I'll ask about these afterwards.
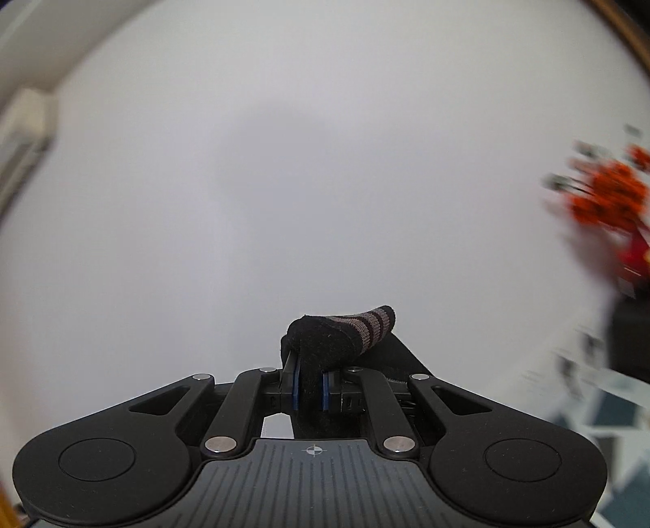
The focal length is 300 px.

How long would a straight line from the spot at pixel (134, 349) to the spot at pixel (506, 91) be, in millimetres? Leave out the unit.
1045
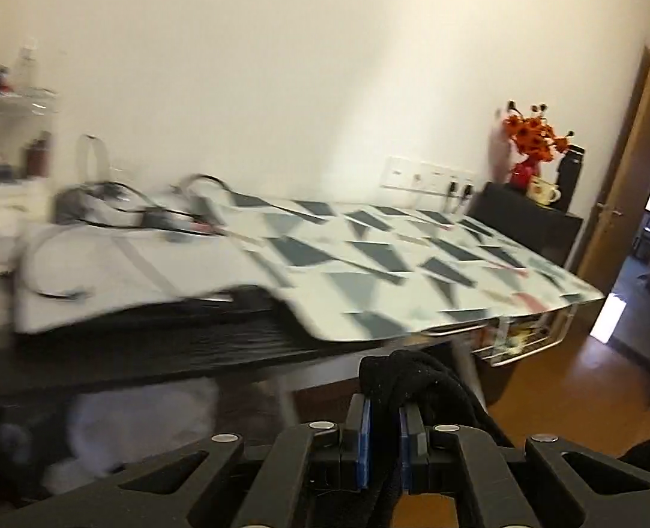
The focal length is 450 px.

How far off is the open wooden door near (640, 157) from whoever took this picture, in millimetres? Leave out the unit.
2074
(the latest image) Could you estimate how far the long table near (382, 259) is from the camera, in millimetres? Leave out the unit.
877
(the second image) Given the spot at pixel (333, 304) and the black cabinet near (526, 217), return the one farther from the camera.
black cabinet near (526, 217)
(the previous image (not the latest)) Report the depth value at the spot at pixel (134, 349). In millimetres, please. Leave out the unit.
618
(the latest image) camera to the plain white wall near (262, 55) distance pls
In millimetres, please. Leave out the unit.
974
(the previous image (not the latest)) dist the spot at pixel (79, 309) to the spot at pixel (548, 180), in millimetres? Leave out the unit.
1170
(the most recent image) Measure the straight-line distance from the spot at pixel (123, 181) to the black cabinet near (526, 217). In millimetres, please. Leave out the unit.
1186
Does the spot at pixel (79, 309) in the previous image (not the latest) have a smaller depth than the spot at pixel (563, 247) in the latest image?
yes
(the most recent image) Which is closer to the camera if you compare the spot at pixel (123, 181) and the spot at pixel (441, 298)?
spot at pixel (441, 298)
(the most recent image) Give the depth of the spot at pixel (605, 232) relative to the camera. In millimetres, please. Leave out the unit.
2165
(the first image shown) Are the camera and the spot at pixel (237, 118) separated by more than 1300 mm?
no
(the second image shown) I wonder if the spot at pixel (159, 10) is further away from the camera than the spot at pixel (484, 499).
yes
